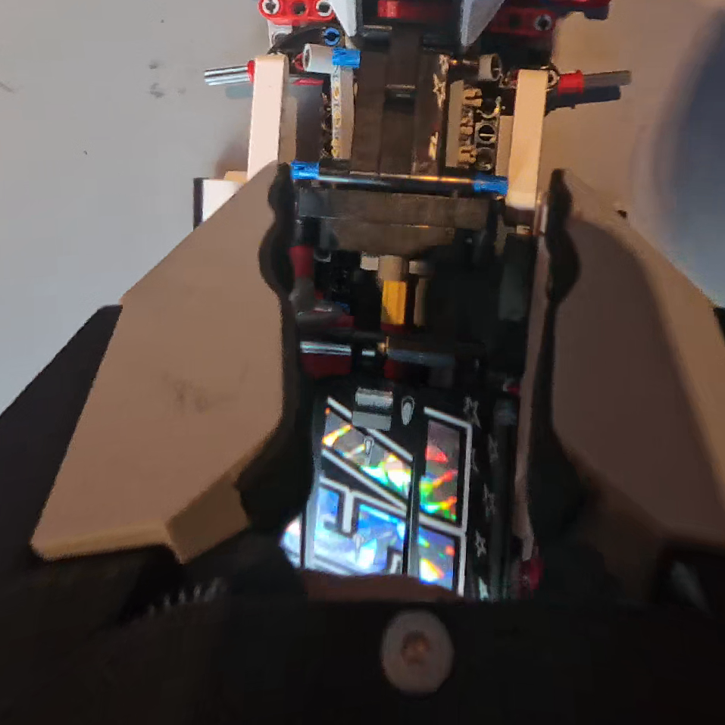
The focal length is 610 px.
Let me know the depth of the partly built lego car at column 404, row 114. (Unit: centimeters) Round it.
15 centimeters
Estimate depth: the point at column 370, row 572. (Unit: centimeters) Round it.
16 centimeters
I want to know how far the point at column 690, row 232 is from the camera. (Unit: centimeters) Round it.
19 centimeters
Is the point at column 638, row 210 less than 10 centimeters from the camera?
No
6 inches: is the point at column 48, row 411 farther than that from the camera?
No
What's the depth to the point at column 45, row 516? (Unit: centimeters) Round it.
7 centimeters
